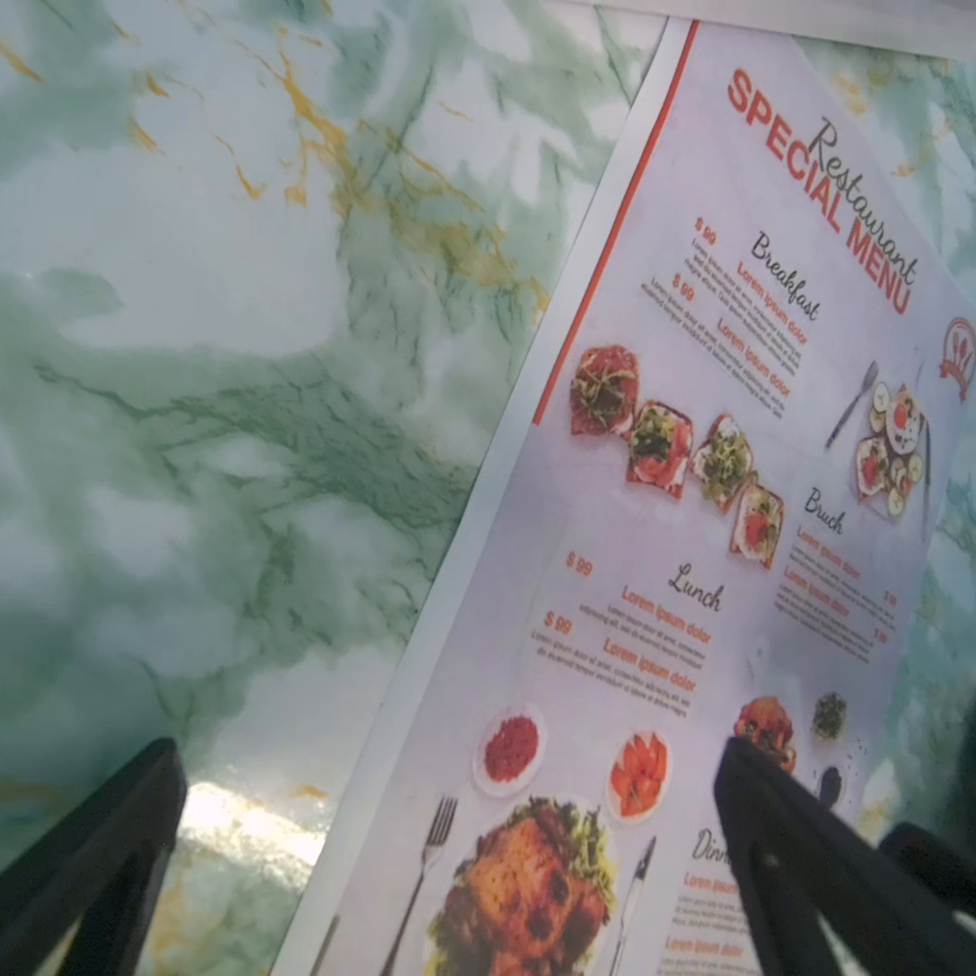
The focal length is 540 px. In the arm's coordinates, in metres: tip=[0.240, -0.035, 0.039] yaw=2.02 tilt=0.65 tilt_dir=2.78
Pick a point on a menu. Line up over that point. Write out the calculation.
Menu: pixel (676, 591)
Going straight down, the gripper lands at: (370, 691)
Error right in the image ≈ 0.096 m
Error up in the image ≈ 0.009 m
Image right, in the arm's axes = (cos(yaw), sin(yaw)) = (cos(2.02), sin(2.02)) = (-0.434, 0.901)
Image up, in the arm's axes = (-sin(yaw), cos(yaw)) = (-0.901, -0.434)
Move = error right * image right + error up * image up = 0.096 * (-0.434, 0.901) + 0.009 * (-0.901, -0.434) = (-0.050, 0.083) m
New position = tip + move = (0.240, -0.035) + (-0.050, 0.083) = (0.190, 0.048) m
Distance to move = sqrt((-0.050)^2 + 0.083^2) = 0.097 m
Lined up already (within 0.02 m)? 0.097 >= 0.02, so no
